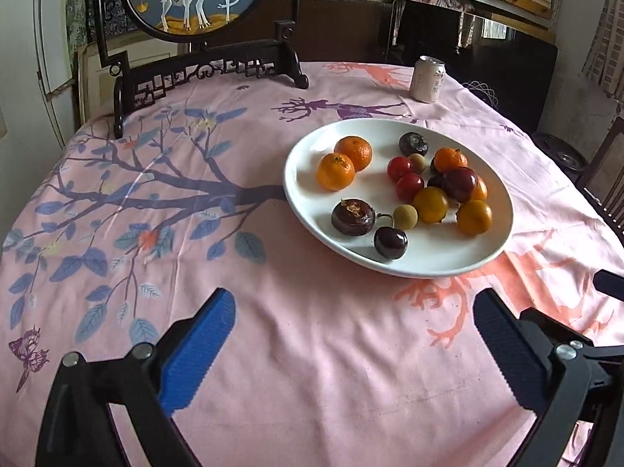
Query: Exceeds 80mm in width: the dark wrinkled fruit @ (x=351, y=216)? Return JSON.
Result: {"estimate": false}
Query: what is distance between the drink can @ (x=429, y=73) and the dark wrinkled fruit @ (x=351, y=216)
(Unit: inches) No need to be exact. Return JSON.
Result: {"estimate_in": 16}
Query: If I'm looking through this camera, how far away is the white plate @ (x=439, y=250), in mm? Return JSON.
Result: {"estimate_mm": 272}
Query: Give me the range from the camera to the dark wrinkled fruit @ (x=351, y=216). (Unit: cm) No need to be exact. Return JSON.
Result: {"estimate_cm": 26}
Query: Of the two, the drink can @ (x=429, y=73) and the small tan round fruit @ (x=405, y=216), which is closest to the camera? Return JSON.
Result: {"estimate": "small tan round fruit"}
